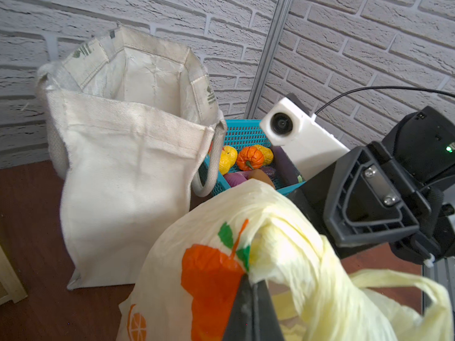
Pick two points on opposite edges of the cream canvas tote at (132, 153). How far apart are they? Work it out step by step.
True span: about 19.1 cm
Edges: (53, 166), (224, 139)
Apparent span = sqrt((224 - 53)^2 + (166 - 139)^2) = 173 px
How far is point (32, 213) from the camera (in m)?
0.329
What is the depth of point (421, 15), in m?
0.505
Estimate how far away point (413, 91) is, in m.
0.552
